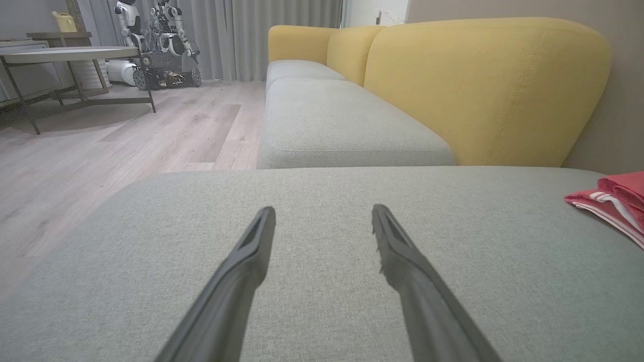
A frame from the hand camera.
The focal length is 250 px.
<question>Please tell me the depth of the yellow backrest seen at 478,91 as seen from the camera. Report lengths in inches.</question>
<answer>About 26.6 in.</answer>
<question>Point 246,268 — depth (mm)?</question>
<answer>The camera is 76 mm from point 246,268.</answer>
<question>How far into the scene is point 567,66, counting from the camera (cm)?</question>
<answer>Close to 54.5 cm.</answer>
